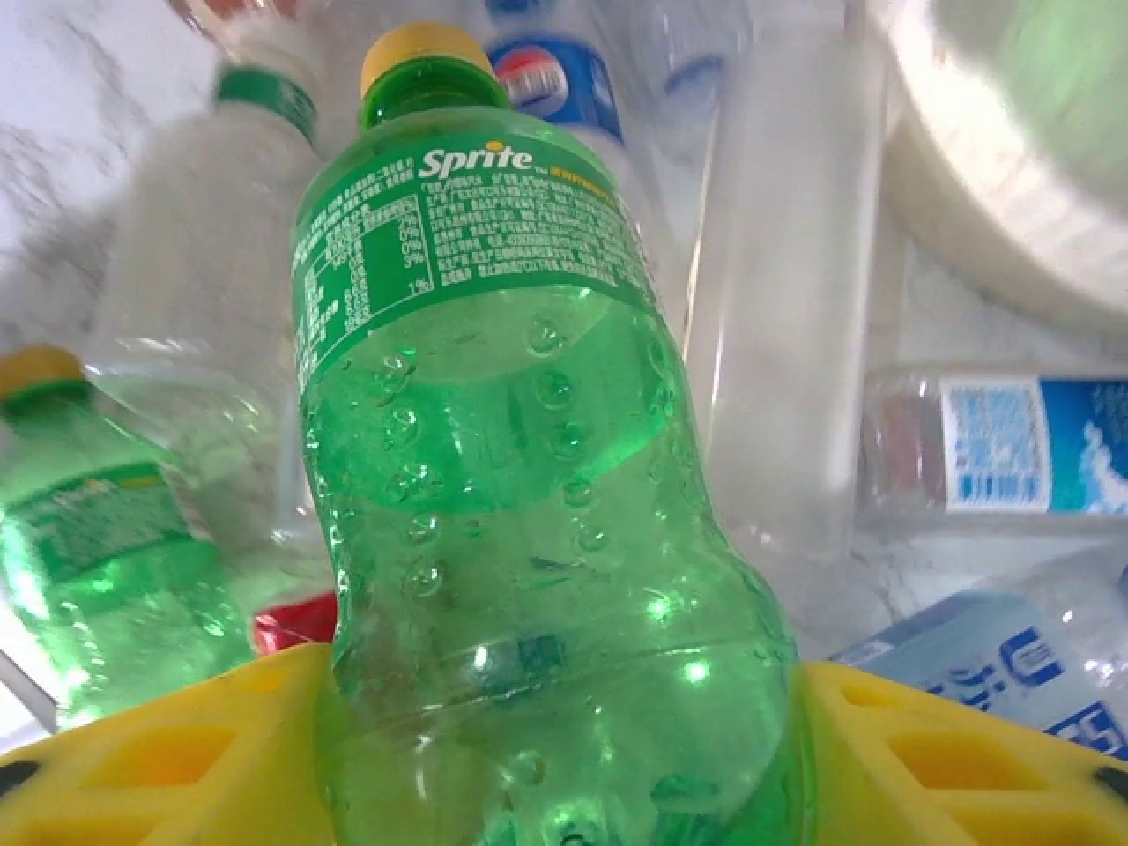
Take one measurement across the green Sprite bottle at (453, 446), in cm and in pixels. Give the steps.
Real size ≈ 5.3 cm
Opposite edges: (305, 458), (694, 429)
Size in the image = sqrt((694 - 305)^2 + (458 - 429)^2) = 390 px
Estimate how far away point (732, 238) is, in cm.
27.0
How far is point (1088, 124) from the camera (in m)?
0.18
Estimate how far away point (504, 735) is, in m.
0.07
